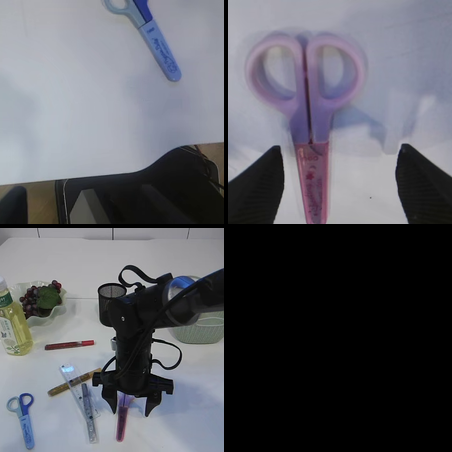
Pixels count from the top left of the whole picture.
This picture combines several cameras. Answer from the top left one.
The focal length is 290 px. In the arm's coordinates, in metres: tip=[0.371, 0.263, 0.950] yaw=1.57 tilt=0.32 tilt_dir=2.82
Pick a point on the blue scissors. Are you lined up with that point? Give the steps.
Blue scissors: at (149, 35)
Spot straight below the gripper: (61, 149)
Gap right in the image ~ 0.090 m
Gap up in the image ~ 0.120 m
Image right, in the arm's axes = (cos(yaw), sin(yaw)) = (cos(1.57), sin(1.57)) = (0.001, 1.000)
Image up, in the arm's axes = (-sin(yaw), cos(yaw)) = (-1.000, 0.001)
Move = gap right * image right + gap up * image up = 0.090 * (0.001, 1.000) + 0.120 * (-1.000, 0.001) = (-0.120, 0.090) m
Target = tip + move = (0.371, 0.263) + (-0.120, 0.090) = (0.251, 0.353) m
Length of the move = sqrt((-0.120)**2 + 0.090**2) = 0.150 m
Lined up (within 0.02 m)? 0.150 >= 0.02, so no
